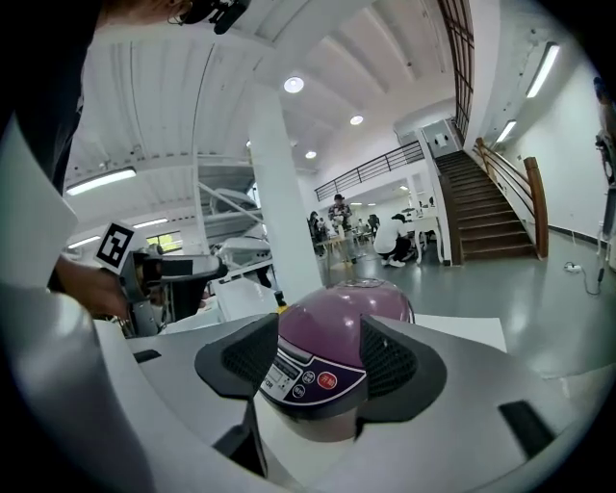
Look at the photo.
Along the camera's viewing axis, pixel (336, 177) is seven hundred forty-one centimetres out.
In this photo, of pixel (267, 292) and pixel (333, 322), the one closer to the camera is pixel (333, 322).
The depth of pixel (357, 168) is six hundred twenty-five centimetres.
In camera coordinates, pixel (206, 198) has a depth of one hundred thirty-five centimetres.
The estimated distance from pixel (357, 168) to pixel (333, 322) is seven hundred forty centimetres.
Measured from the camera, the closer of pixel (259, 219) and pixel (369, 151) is pixel (259, 219).
